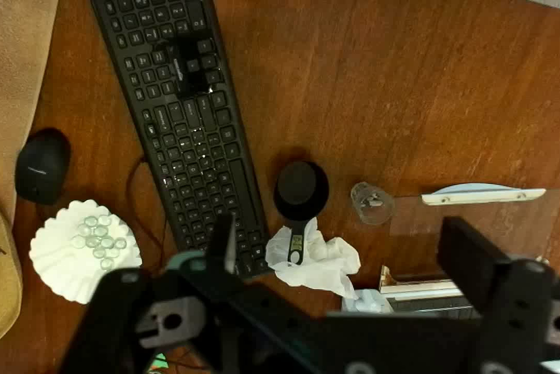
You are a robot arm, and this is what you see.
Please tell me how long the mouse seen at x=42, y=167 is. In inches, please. about 4 in
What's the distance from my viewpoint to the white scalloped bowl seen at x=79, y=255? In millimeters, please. about 567 mm
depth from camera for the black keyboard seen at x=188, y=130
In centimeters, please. about 50 cm
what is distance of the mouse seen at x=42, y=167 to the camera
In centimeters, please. about 50 cm
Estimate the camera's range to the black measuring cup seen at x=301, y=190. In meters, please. about 0.57 m
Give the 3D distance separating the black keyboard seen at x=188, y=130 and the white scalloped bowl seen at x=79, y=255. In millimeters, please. about 256 mm
